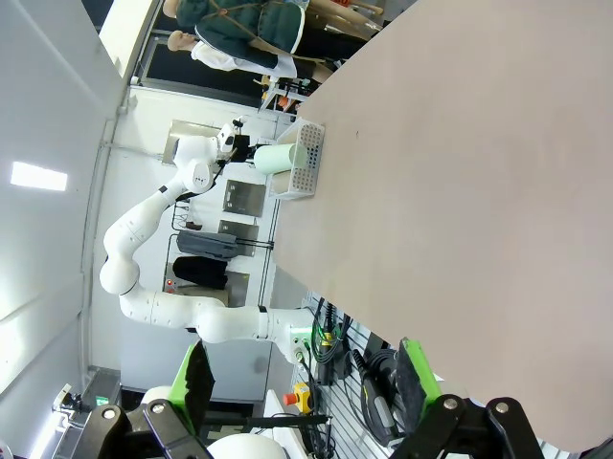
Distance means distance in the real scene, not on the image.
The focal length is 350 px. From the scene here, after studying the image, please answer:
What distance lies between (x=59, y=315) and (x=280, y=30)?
3.307 m

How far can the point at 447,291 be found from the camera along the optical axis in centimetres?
38.6

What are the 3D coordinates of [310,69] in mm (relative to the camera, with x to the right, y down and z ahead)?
(21, -1287, 2366)

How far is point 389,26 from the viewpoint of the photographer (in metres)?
0.607

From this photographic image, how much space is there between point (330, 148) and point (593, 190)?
2.202 ft

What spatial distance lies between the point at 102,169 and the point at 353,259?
3.914m

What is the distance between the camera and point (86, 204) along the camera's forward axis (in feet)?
10.995

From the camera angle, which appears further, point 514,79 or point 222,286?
point 222,286

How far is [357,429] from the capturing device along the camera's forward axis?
0.777 metres

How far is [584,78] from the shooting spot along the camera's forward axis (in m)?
0.219

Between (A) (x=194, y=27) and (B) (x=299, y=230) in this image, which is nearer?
(B) (x=299, y=230)

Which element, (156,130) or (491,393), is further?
(156,130)

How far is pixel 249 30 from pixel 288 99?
4.743 feet

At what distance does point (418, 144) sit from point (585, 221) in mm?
298

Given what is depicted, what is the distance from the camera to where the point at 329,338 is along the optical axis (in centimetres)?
98.0

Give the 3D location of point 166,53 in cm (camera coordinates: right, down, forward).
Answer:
(-184.3, -247.1, 380.3)

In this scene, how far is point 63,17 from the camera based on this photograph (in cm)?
161.4

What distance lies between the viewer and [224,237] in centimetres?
408.1

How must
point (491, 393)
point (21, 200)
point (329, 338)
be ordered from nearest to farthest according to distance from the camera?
point (491, 393) → point (329, 338) → point (21, 200)

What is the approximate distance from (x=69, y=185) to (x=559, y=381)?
3602mm

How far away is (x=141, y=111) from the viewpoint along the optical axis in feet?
12.313

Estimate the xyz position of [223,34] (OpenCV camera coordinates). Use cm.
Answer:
(-49.3, -121.7, 174.5)

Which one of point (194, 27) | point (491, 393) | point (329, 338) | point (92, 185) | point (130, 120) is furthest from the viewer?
point (130, 120)
